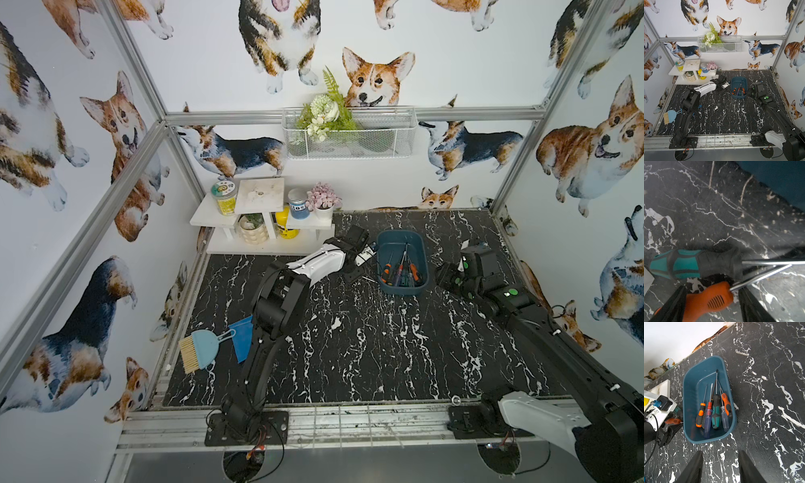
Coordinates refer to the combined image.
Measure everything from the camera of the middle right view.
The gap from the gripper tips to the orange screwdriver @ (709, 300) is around 0.7 inches.
